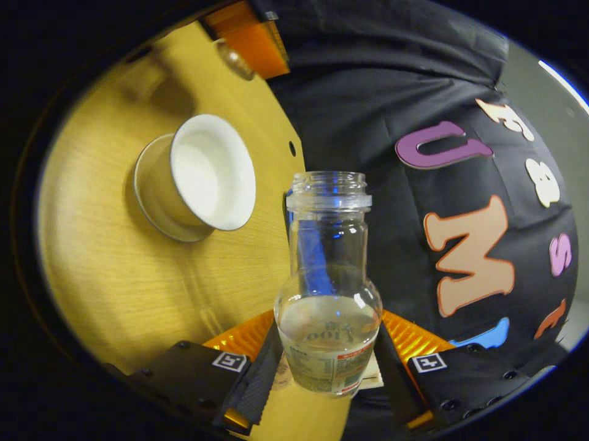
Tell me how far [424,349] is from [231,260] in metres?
0.221

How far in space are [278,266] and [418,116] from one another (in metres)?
0.837

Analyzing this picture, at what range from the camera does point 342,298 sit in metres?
0.087

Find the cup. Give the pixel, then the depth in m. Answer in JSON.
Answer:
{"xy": [197, 177], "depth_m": 0.133}

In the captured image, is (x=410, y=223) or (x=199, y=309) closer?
(x=199, y=309)

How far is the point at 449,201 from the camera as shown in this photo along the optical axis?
476 millimetres

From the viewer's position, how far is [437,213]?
1.593 ft

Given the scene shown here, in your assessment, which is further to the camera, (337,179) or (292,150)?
(292,150)

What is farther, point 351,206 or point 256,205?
point 256,205

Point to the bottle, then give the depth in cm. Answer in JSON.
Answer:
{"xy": [328, 288], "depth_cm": 8.9}

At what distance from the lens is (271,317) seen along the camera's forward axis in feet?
0.412

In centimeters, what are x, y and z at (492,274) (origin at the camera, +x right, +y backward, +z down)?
(61.4, -35.1, 19.7)

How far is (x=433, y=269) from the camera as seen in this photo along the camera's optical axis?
456mm

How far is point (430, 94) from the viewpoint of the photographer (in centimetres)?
57.2

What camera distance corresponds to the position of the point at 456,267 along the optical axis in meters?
0.422

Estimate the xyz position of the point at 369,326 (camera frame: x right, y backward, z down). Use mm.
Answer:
(36, -82, 63)

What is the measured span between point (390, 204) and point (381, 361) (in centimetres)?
56.9

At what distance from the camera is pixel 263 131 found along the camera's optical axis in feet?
1.470

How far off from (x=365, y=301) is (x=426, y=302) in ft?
1.800
